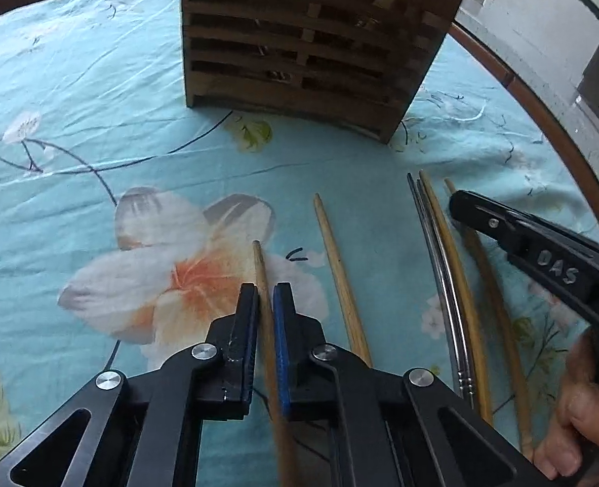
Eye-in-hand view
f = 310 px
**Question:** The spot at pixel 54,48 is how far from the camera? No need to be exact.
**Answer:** 18 cm

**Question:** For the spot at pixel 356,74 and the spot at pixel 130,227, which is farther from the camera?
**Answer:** The spot at pixel 356,74

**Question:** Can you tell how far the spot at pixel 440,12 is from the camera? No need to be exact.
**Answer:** 12 cm

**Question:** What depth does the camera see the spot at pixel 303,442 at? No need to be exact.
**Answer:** 11 cm

